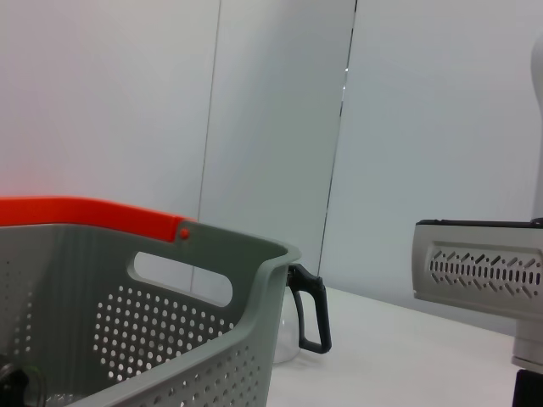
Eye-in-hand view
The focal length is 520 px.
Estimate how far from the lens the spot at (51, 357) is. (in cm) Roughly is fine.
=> 47 cm.
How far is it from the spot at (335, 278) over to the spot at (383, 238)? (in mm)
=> 126 mm.
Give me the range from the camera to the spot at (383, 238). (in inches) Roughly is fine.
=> 38 in.
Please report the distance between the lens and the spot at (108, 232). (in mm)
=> 468 mm.
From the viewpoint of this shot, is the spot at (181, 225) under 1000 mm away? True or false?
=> True.
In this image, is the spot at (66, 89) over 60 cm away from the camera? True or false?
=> False.
